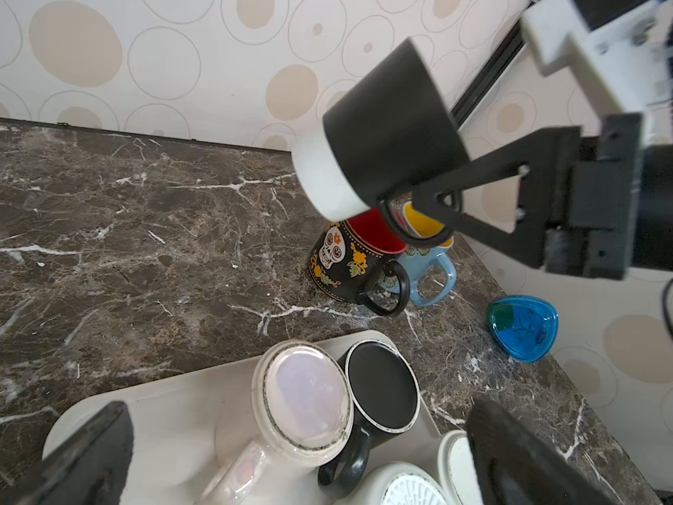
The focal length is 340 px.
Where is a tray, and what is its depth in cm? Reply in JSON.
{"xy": [173, 405], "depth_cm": 31.8}
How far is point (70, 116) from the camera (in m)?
0.51
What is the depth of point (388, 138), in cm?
20.9
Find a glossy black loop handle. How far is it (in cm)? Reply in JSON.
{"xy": [338, 484], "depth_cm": 27.1}
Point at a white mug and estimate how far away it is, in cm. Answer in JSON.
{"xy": [284, 424], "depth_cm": 23.3}
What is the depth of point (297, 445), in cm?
22.8
